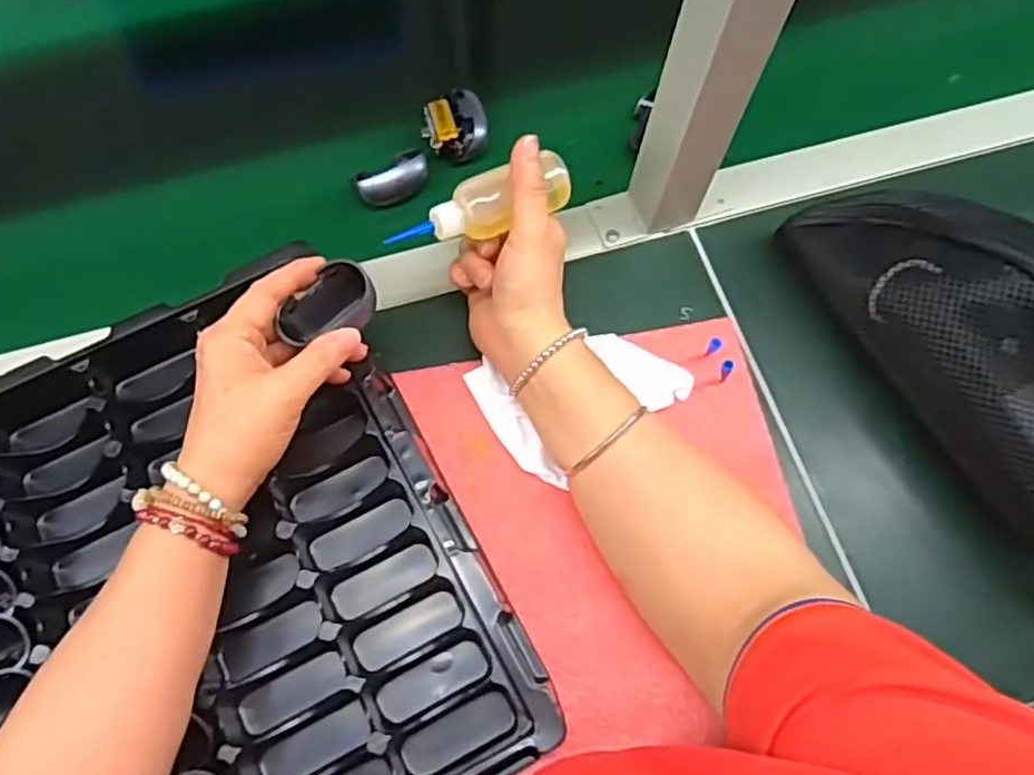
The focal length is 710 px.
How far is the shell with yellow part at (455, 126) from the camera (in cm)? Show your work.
Edge pixels: (456, 88), (456, 165)
Real size ≈ 5.7 cm
Apparent size = 165 − 88 = 77 px
Depth = focal length × real size / apparent size = 710 × 5.7 / 77 = 52.6 cm
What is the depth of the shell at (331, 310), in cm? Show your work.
Edge pixels: (274, 322), (376, 292)
Real size ≈ 6.0 cm
Apparent size = √((376 − 274)² + (322 − 292)²) = 106 px
Depth = focal length × real size / apparent size = 710 × 6.0 / 106 = 40.2 cm
